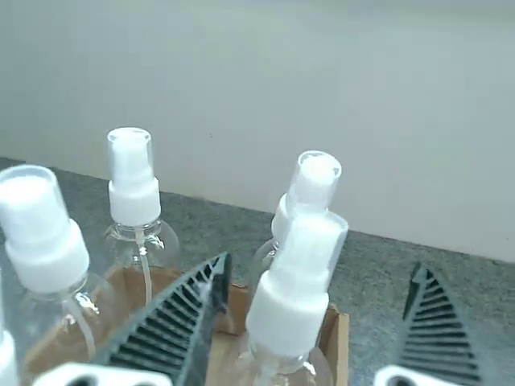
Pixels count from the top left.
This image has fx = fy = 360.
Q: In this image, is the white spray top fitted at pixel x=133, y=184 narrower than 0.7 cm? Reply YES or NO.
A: NO
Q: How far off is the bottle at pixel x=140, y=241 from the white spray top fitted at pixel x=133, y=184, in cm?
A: 3.2 cm
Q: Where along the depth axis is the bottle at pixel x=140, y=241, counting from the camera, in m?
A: 0.176 m
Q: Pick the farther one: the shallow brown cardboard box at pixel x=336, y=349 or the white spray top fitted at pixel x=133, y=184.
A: the shallow brown cardboard box
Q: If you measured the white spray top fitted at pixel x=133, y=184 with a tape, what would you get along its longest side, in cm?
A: 4.5 cm
